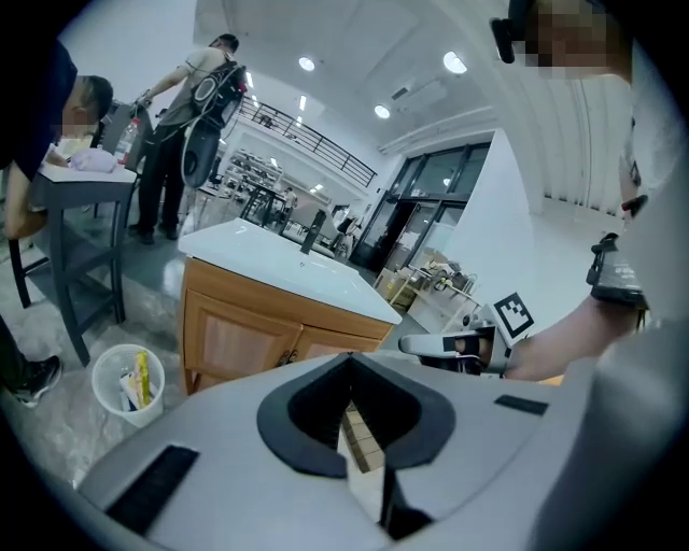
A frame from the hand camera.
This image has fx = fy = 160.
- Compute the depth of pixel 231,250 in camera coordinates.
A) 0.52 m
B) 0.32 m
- B
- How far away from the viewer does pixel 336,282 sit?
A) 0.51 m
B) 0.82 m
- A
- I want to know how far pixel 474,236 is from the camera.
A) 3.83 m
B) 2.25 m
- B
